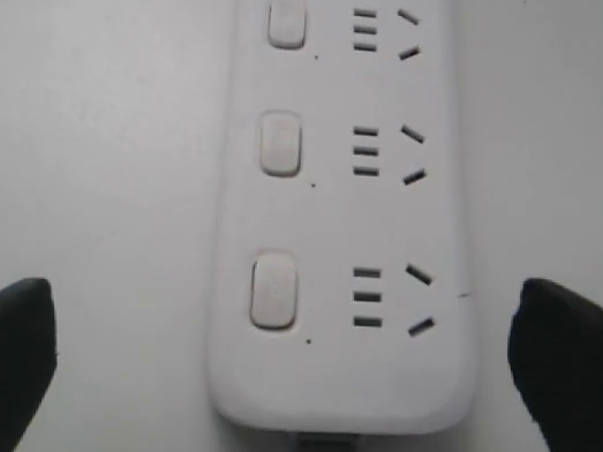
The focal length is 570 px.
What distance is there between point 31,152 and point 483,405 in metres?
0.161

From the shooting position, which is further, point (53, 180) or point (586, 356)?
point (53, 180)

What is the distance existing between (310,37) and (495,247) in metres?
0.093

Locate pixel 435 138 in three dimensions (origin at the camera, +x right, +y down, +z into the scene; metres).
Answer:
(0.040, -0.026, 0.169)

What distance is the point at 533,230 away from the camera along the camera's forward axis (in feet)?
0.656

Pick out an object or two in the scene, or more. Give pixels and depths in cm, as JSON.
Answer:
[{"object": "end switch", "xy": [272, 291], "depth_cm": 14.7}, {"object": "strip", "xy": [344, 228], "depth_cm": 15.6}]

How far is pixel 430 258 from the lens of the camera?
0.515 feet

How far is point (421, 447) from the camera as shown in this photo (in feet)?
0.561

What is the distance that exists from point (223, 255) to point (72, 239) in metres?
0.055

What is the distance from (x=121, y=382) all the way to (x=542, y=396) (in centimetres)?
11.0

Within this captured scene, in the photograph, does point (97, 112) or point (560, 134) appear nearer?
point (97, 112)

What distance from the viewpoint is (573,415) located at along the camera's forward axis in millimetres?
105

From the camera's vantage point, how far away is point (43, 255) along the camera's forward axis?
171 mm

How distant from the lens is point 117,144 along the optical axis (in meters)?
0.185

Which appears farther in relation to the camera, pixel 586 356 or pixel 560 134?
pixel 560 134

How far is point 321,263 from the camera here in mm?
152

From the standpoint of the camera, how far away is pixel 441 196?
0.163 m

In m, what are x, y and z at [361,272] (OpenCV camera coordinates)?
(0.016, 0.012, 0.153)
